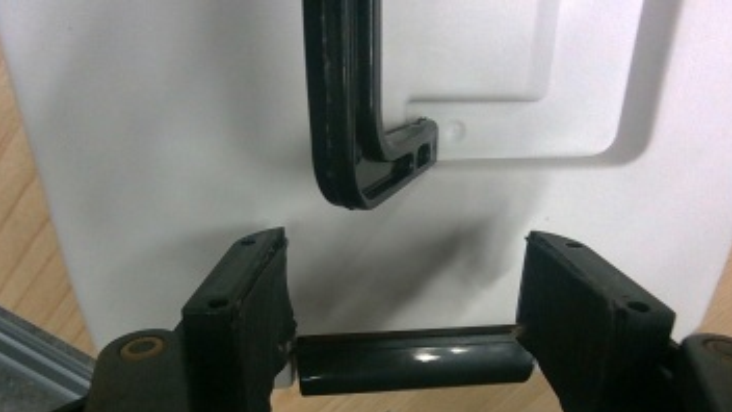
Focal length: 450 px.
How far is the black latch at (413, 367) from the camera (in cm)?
12.9
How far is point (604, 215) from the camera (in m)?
0.117
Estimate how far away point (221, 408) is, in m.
0.072
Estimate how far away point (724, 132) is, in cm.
11.2
